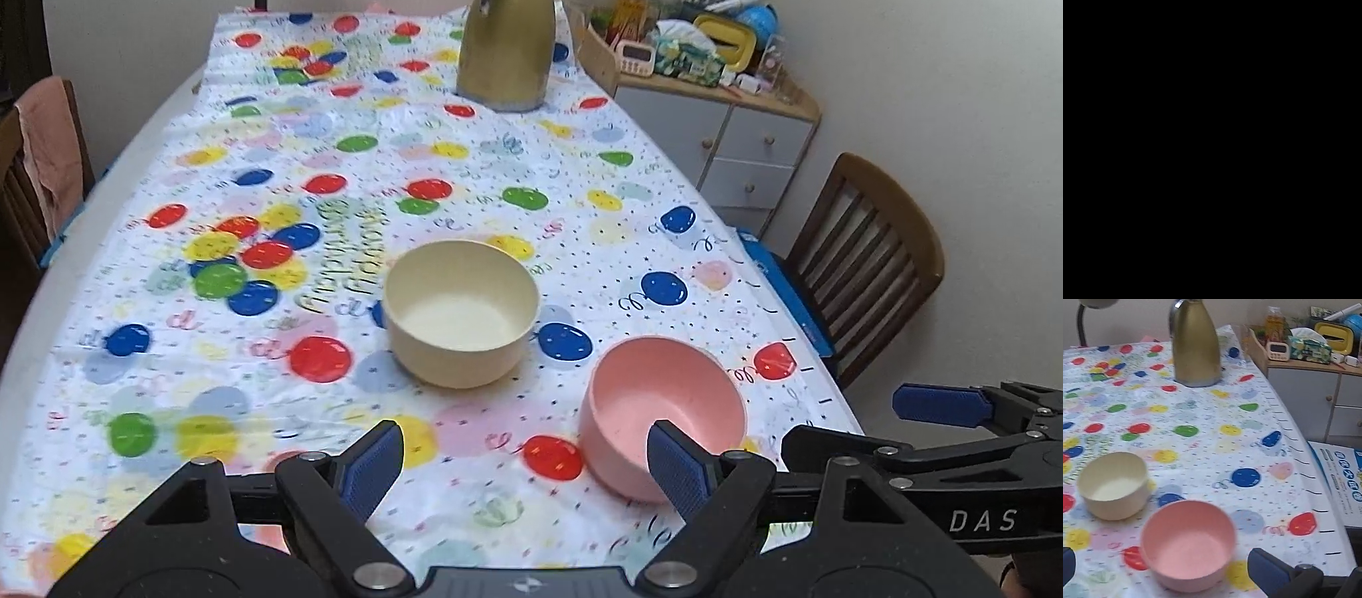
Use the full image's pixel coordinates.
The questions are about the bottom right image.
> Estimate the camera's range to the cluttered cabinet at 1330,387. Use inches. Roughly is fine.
36 in, roughly.
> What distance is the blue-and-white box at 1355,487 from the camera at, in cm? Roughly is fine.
Roughly 85 cm.
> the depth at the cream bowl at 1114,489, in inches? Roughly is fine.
The camera is 17 in from the cream bowl at 1114,489.
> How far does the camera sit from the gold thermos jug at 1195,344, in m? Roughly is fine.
The depth is 0.69 m.
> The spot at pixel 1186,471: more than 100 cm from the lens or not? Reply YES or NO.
NO
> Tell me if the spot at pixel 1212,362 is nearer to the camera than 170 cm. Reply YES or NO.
YES
